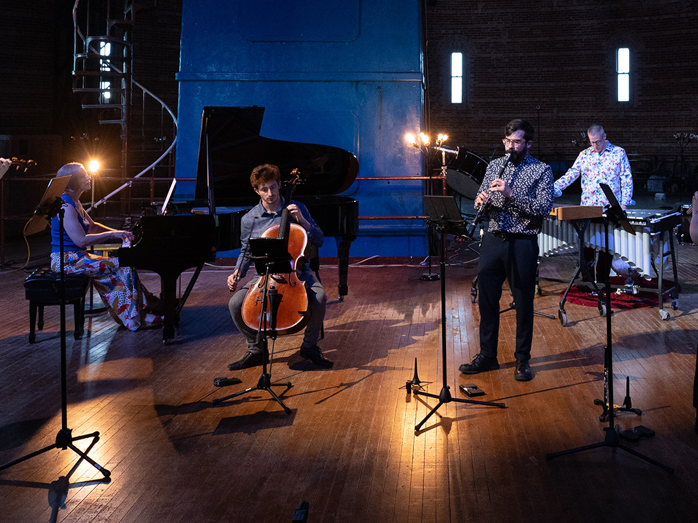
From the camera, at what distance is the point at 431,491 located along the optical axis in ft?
9.93

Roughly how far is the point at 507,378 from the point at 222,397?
5.82 ft

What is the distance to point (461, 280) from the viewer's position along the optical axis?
329 inches

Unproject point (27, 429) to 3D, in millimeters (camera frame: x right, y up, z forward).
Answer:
(-1646, -862, 3664)

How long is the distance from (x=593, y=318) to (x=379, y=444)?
348cm

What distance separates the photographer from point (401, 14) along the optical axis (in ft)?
33.1

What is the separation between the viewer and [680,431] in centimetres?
373

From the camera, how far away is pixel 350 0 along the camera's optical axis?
10099 mm

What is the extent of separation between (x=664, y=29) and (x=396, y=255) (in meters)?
12.4

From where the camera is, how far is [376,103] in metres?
10.1

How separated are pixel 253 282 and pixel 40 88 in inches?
480

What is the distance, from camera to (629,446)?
139 inches

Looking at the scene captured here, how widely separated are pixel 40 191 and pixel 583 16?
45.0ft

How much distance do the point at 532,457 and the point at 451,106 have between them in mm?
16799

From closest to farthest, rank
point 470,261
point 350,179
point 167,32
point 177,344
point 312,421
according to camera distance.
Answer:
point 312,421
point 177,344
point 350,179
point 470,261
point 167,32

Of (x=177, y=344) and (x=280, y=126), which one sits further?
(x=280, y=126)

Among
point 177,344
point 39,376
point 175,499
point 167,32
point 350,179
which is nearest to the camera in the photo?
point 175,499

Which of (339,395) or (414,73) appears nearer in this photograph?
(339,395)

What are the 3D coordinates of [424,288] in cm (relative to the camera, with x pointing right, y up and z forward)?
(80, -29, 784)

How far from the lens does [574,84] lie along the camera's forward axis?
19.0 metres

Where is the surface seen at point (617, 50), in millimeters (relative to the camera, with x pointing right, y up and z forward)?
(6681, 5272, 18789)

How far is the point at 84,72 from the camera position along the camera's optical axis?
35.3 ft

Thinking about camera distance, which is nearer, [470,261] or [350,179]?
[350,179]
